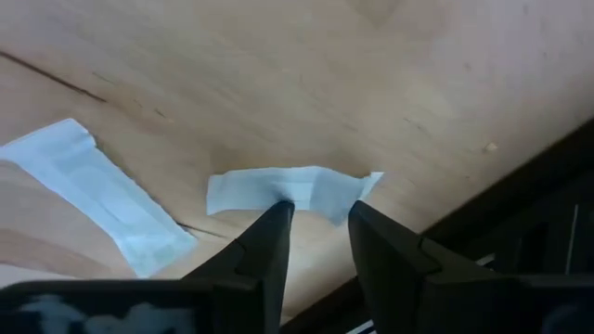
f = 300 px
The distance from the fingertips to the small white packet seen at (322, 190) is 0.7 inches.
